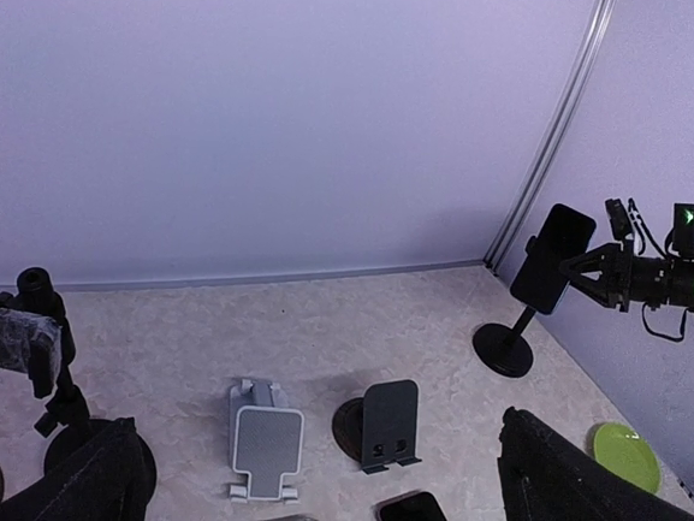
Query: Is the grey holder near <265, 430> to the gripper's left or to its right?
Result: left
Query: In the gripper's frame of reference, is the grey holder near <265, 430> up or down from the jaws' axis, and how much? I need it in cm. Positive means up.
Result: -24.2
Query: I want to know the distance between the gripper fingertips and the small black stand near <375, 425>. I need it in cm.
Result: 36.0
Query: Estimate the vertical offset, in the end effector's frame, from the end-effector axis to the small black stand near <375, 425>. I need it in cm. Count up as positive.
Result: -27.7
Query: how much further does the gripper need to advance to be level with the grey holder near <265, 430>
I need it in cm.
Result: 18.9
